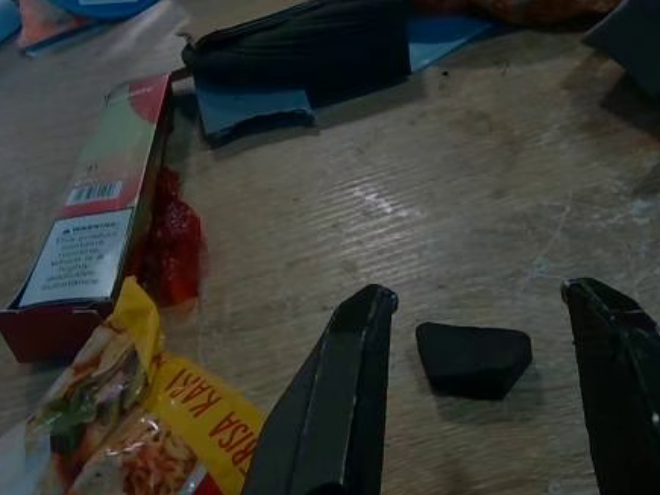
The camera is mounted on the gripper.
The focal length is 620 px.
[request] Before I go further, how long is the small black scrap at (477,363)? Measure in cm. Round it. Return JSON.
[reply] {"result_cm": 3}
